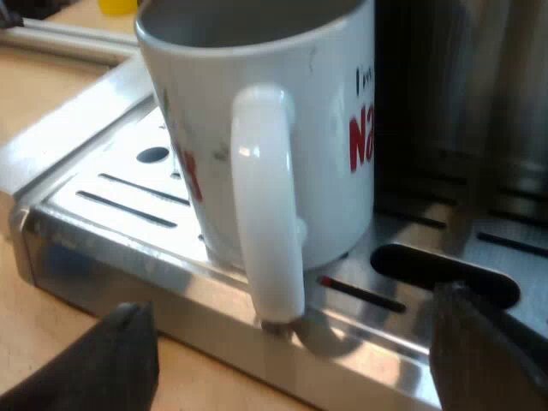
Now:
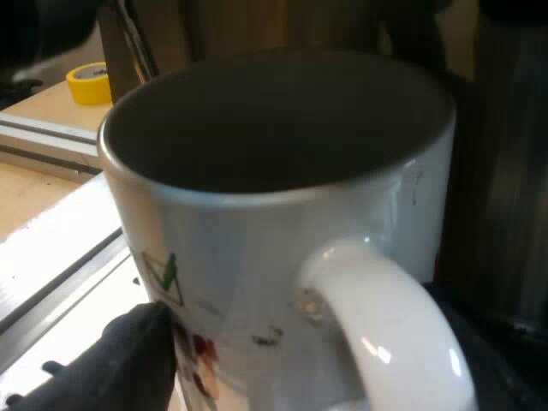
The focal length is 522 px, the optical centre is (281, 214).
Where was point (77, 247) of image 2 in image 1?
[115, 108]
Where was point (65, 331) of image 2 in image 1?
[112, 154]
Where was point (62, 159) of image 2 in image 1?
[97, 57]
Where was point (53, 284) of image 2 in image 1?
[101, 131]
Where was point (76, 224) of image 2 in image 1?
[113, 94]
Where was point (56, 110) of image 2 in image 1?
[88, 21]
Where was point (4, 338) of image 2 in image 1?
[71, 161]
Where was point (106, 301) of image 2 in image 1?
[139, 137]
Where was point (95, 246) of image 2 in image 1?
[128, 107]
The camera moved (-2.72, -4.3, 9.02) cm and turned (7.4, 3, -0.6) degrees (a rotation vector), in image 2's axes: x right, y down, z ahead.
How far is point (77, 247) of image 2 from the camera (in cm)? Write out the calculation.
Same point in image 1: (115, 108)
Lens distortion: small
Corrected for the turn = (115, 108) rotated by (-7.4, -3, 0.6) degrees = (88, 174)
Shift in y = 174 - 247 = -73 px
Pixels from centre = 174 - 214 = -40 px
Depth = (focal length * move down - pixels from centre * move ahead) / shift = (522 * (-4.3) - (-40) * 9.02) / (-73) = (-2244.6 - (-360.8)) / (-73) = -1883.8 / (-73) = 25.8 cm
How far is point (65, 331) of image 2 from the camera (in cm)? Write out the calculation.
Same point in image 1: (112, 154)
Lens distortion: small
Corrected for the turn = (112, 154) rotated by (-7.4, -3, 0.6) degrees = (83, 219)
Shift in y = 219 - 331 = -112 px
Pixels from centre = 219 - 214 = 5 px
Depth = (focal length * move down - pixels from centre * move ahead) / shift = (522 * (-4.3) - 5 * 9.02) / (-112) = (-2244.6 - 45.1) / (-112) = -2289.7 / (-112) = 20.4 cm
